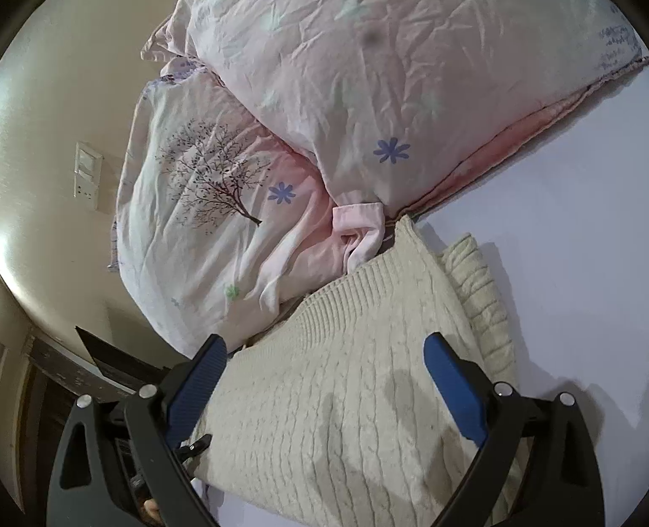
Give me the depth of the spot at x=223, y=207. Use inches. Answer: Depth: 10.2 inches.
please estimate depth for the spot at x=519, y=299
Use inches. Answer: 4.6 inches from the camera.
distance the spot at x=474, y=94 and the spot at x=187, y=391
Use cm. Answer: ~22.3 centimeters
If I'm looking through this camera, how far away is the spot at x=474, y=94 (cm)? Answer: Its depth is about 12.4 centimeters.
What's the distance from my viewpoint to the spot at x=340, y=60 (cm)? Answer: I'd say 13.0 centimeters.
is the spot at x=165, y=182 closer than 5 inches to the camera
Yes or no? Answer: no
